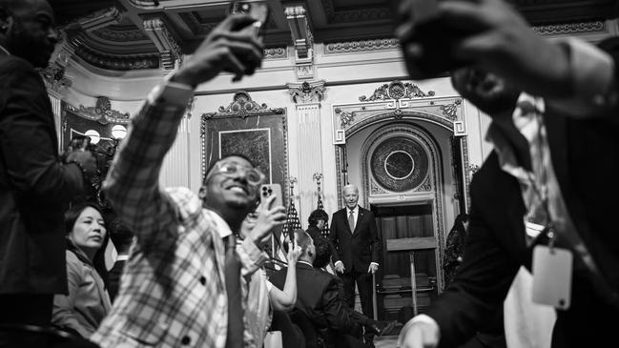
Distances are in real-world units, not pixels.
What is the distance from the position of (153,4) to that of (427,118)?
17.1 feet

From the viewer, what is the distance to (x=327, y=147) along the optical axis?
10.9 m

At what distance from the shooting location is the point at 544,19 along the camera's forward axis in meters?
10.7

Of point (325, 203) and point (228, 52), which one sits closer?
point (228, 52)

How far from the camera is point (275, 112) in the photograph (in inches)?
436

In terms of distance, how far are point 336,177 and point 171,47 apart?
12.6ft

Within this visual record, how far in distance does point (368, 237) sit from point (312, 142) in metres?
2.46

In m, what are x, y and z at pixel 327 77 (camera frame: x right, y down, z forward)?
(0.34, -1.79, 11.12)

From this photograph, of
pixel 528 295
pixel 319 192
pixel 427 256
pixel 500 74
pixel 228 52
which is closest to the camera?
pixel 500 74

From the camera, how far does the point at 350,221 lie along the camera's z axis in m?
9.41

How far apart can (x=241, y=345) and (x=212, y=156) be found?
9287 mm

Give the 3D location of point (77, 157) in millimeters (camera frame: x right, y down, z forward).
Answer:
(-813, -57, 2105)

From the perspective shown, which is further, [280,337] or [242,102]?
[242,102]

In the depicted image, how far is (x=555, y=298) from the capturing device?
1248 mm

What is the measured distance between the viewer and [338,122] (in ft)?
36.1

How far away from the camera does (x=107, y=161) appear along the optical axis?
5.09 metres

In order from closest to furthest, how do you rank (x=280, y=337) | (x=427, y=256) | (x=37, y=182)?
(x=37, y=182), (x=280, y=337), (x=427, y=256)

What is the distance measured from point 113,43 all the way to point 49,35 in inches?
397

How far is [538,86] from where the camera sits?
0.83m

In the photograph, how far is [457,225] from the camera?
310 inches

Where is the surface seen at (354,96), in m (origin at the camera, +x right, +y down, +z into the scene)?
(0.83, -1.43, 11.09)

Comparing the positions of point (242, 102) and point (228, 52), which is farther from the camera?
point (242, 102)

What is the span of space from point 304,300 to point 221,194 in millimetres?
2607
